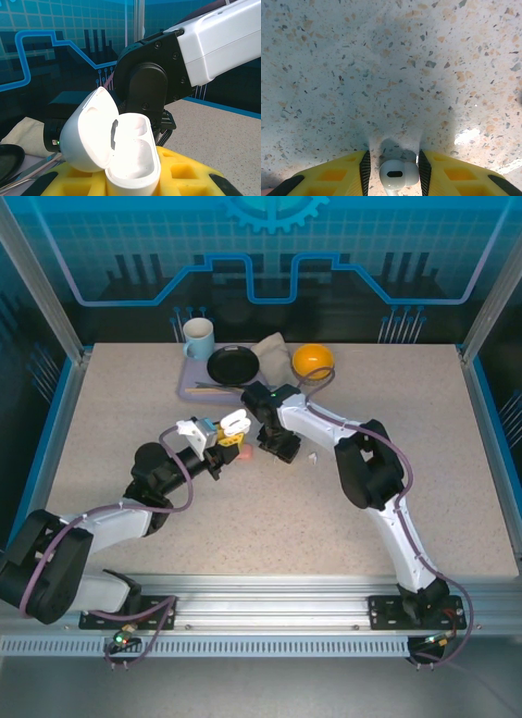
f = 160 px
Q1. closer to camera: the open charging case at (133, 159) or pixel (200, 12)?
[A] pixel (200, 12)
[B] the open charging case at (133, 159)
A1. B

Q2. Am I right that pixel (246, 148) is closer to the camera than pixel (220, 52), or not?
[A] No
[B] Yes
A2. A

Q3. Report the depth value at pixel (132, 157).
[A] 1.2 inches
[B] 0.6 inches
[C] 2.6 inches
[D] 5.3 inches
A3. C

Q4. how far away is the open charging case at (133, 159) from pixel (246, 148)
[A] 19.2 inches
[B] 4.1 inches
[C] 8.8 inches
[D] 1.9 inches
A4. A

